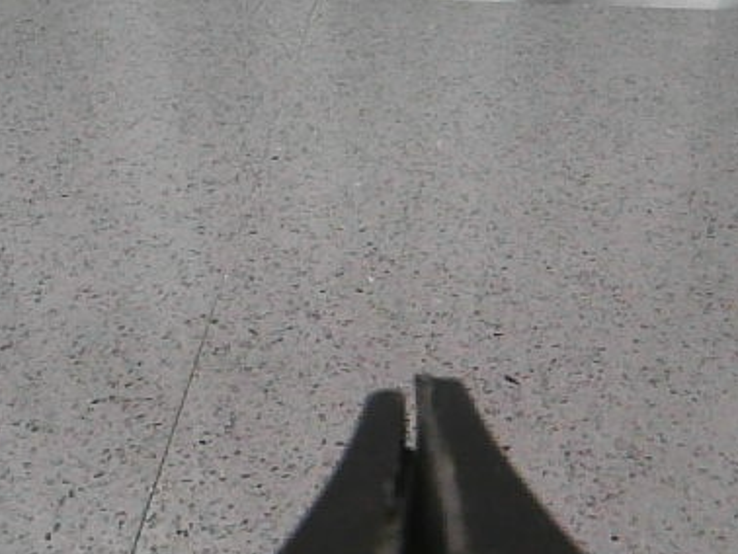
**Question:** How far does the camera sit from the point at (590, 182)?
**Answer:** About 48.4 centimetres.

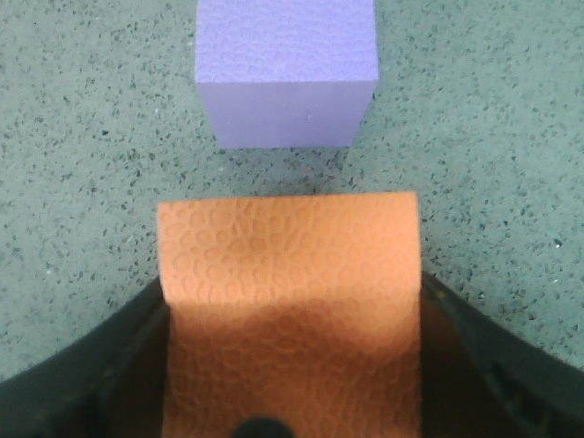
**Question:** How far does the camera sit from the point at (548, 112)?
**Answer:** About 20.7 centimetres.

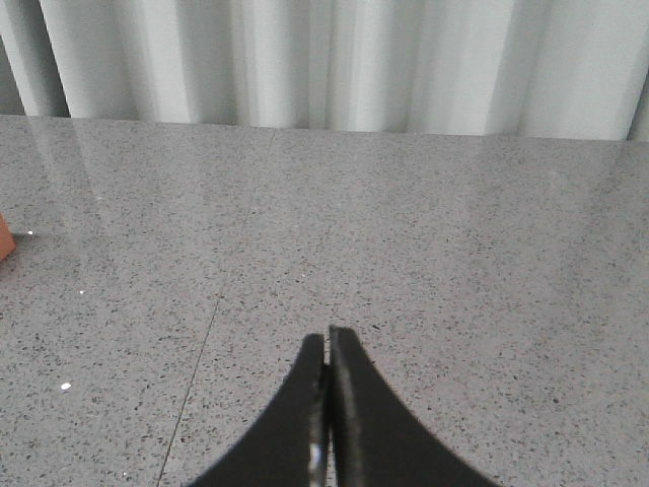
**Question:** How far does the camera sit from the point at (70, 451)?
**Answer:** About 29.0 centimetres.

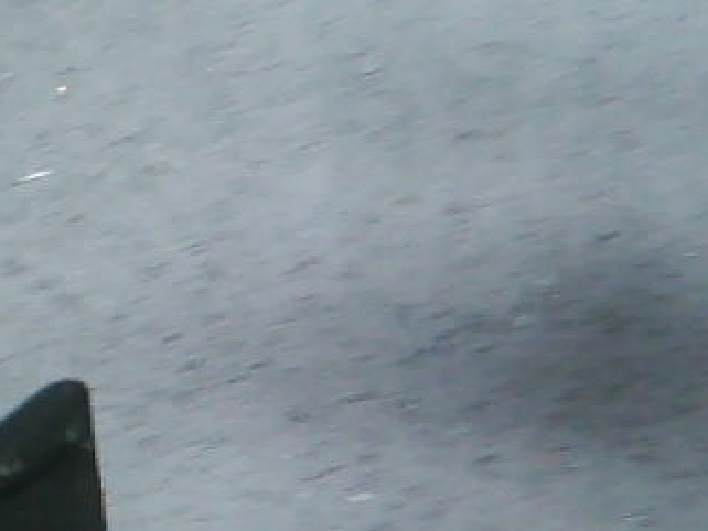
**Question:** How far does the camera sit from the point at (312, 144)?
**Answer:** About 32.6 centimetres.

